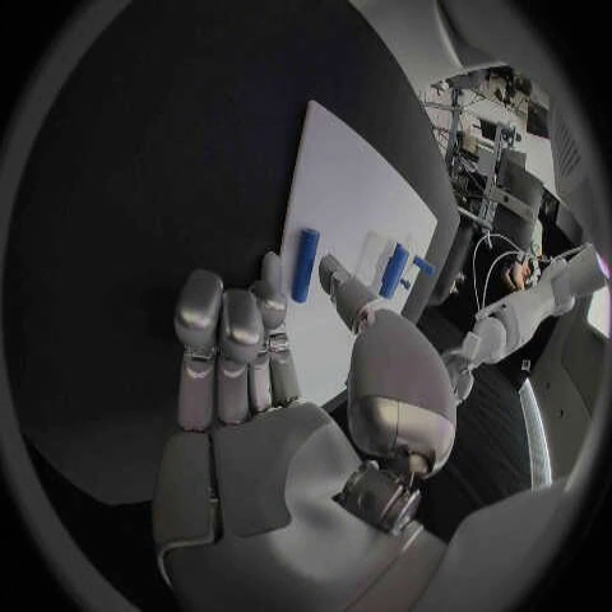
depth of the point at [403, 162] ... 16 cm.
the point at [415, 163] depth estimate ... 18 cm.
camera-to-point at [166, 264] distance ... 9 cm.
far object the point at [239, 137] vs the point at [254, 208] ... The point at [254, 208].
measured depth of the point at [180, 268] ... 10 cm.
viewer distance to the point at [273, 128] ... 9 cm.
